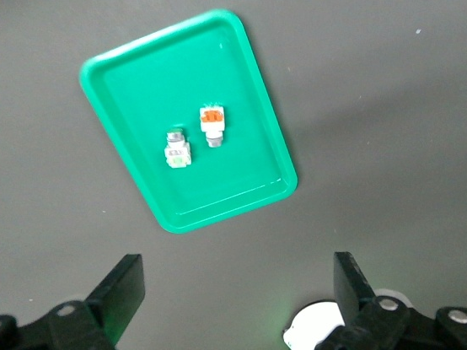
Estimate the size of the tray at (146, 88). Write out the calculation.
Real span ≈ 33.2 cm
Edges: (153, 33), (224, 218)
Span in the image = √((224 - 153)² + (218 - 33)²) = 198 px
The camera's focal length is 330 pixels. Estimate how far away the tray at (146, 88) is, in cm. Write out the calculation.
Distance = focal length × real span / span in the image = 330 × 33.2 / 198 = 55.3 cm
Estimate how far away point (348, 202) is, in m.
0.627
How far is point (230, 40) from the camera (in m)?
0.506
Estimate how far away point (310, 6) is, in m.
0.496
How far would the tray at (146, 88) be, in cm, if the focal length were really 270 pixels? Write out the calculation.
Distance = focal length × real span / span in the image = 270 × 33.2 / 198 = 45.3 cm
